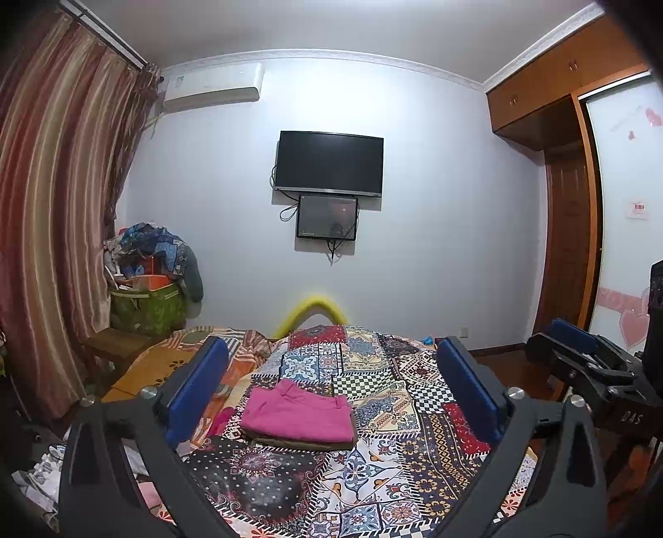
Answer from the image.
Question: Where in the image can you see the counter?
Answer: Counter not found.

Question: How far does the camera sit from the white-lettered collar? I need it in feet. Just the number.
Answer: Not in this picture.

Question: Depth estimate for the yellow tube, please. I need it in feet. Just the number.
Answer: 5.8

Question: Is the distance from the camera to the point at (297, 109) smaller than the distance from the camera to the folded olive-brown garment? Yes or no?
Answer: No.

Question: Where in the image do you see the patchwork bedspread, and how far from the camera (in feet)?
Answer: (373, 475), 1.2 ft

